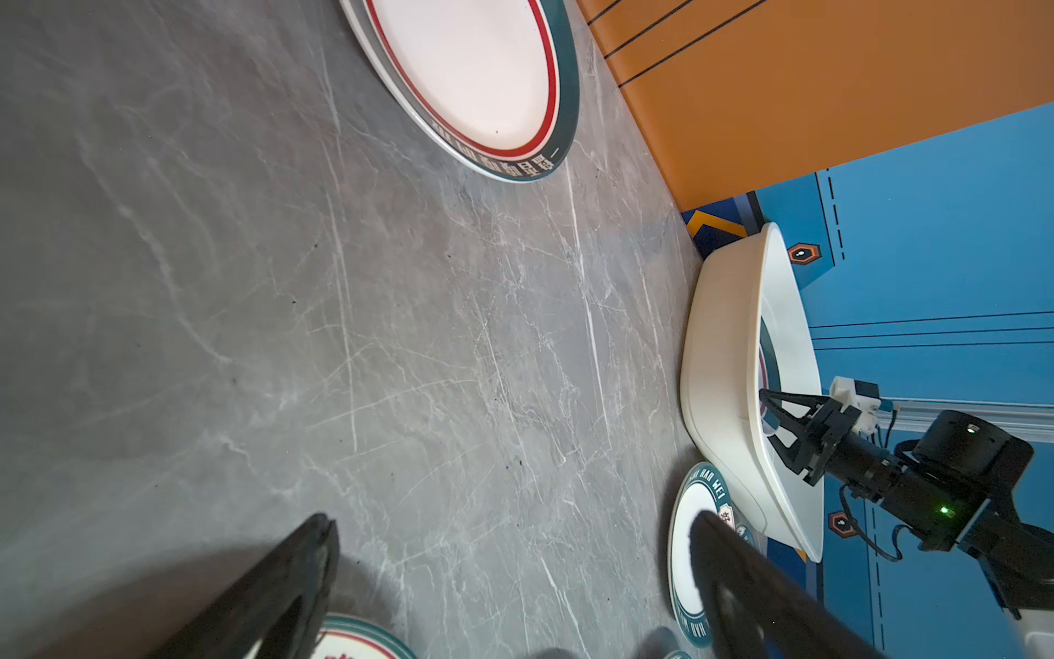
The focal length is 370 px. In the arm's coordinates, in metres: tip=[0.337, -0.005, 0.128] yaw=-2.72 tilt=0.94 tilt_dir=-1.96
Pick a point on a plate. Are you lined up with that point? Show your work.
Plate: pixel (474, 62)
Where the gripper would land if lowered straight down: (337, 462)
Error right in the picture: about 0.074 m
Error up in the picture: about 0.236 m
Picture right, in the arm's axes = (cos(yaw), sin(yaw)) = (cos(-2.72), sin(-2.72)) = (-0.912, -0.409)
Picture up, in the arm's axes = (-sin(yaw), cos(yaw)) = (0.409, -0.912)
Move = error right * picture right + error up * picture up = 0.074 * (-0.912, -0.409) + 0.236 * (0.409, -0.912) = (0.029, -0.245) m
Target = tip + move = (0.337, -0.005) + (0.029, -0.245) = (0.366, -0.250) m
Length of the move = sqrt(0.029^2 + (-0.245)^2) = 0.247 m
Lined up (within 0.02 m)? 0.247 >= 0.02, so no
